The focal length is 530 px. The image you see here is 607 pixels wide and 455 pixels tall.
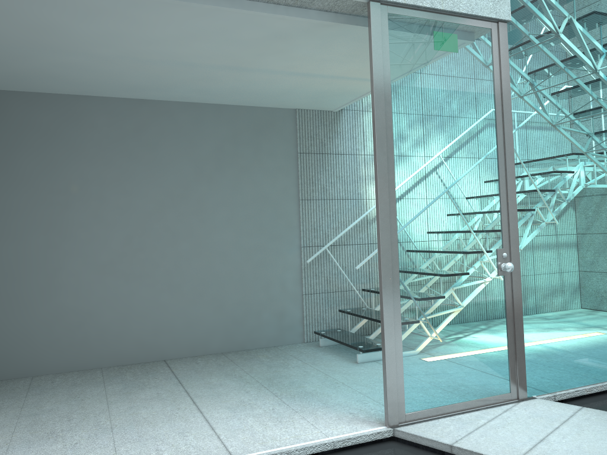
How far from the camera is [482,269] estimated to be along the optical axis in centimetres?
274

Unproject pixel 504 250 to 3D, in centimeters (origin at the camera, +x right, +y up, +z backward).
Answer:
(107, -22, -280)

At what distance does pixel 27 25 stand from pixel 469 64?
2.26 metres

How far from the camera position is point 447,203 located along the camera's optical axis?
2.67 meters

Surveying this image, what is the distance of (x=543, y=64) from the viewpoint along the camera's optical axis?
2.99 meters

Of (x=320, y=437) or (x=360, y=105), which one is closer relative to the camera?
(x=320, y=437)

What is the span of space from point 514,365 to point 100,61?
2.93m

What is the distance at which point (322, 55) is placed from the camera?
321 cm

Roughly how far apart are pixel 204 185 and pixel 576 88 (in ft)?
8.82

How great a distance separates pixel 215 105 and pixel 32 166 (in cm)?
143

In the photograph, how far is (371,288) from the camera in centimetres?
453

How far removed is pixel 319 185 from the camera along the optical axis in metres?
4.57

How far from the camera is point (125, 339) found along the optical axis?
390cm

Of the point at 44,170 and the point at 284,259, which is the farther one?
the point at 284,259

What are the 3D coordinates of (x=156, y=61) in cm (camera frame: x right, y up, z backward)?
(-90, 90, -319)

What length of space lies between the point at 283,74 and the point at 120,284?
1950 mm

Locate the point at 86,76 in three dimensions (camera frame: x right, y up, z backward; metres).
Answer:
(-1.42, 0.87, -3.44)

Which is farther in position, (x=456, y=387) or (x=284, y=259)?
(x=284, y=259)

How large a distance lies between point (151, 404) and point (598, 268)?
268 cm

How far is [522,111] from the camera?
2.90 meters

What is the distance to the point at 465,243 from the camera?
271 cm

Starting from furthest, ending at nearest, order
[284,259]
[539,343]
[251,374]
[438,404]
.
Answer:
[284,259] > [251,374] > [539,343] > [438,404]

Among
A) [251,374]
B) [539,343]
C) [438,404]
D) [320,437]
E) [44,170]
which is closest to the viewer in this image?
[320,437]
